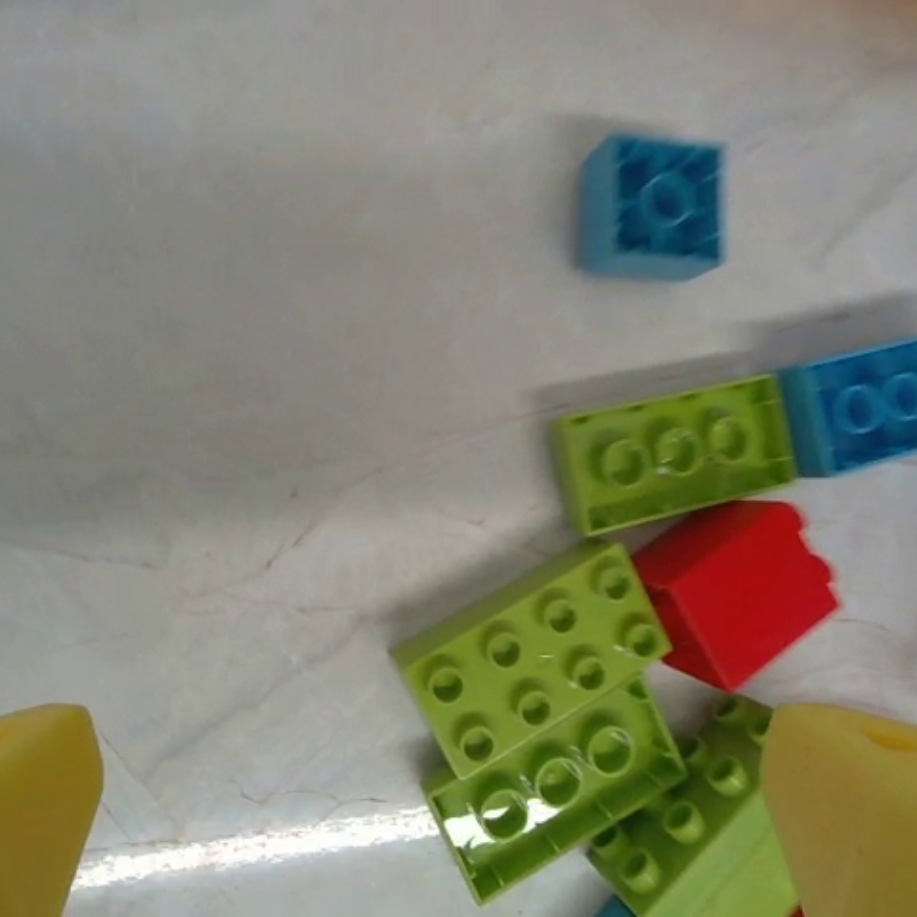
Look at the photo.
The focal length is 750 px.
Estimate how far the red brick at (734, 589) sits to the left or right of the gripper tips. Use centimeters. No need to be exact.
Right by 7 cm
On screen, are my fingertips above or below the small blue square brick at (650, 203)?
Below
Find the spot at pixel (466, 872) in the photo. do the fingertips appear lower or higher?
Higher
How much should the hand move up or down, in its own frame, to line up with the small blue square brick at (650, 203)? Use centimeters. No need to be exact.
Up by 5 cm
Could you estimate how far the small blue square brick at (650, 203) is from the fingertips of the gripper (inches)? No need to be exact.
6 in
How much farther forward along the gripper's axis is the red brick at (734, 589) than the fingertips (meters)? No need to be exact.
0.08 m
